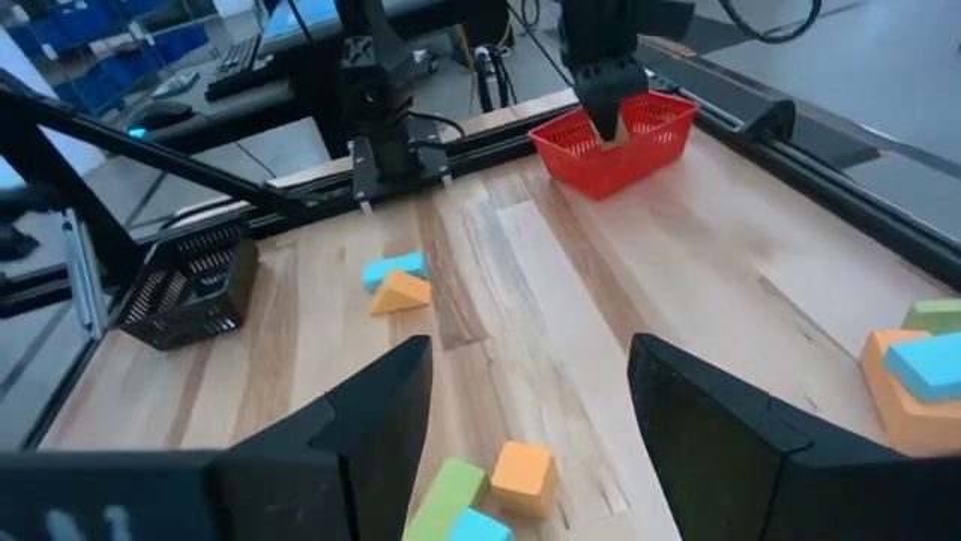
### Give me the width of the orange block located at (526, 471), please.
37 millimeters

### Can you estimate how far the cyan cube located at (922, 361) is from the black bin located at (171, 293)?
652 millimeters

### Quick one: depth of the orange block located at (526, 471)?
276 millimeters

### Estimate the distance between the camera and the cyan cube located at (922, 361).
257 millimeters

